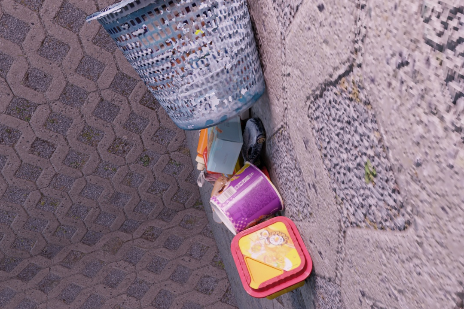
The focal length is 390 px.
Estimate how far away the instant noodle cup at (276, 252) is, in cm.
67.2
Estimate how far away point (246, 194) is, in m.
0.657
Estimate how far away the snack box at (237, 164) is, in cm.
90.1
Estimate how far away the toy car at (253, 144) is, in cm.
72.1
